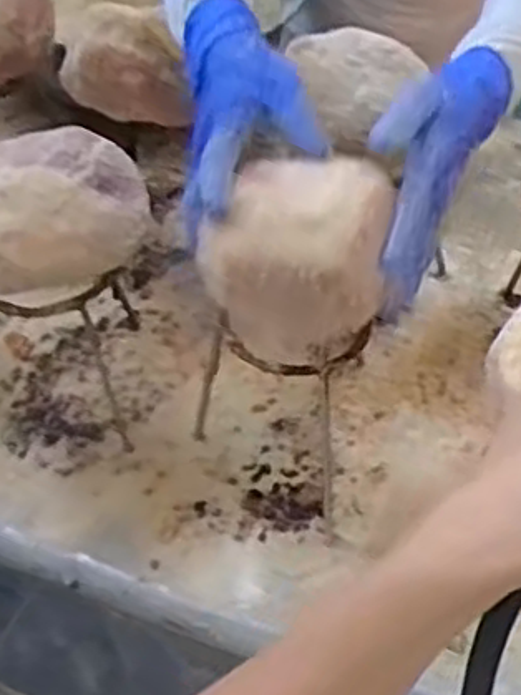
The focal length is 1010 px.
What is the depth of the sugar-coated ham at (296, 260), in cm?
63.1
